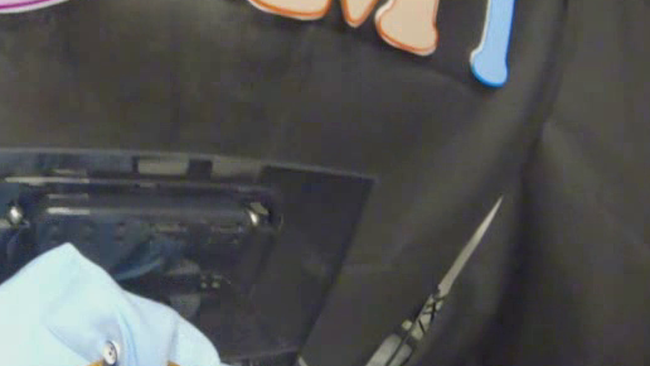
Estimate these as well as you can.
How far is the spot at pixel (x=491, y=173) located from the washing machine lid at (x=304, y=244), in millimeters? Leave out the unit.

628

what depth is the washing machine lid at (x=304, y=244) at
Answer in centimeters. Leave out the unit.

31.9

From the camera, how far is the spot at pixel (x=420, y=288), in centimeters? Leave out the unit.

90.2

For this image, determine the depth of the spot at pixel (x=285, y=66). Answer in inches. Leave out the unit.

17.7

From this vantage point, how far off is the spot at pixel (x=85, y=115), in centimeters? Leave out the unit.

35.8

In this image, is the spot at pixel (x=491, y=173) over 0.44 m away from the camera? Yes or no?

Yes.

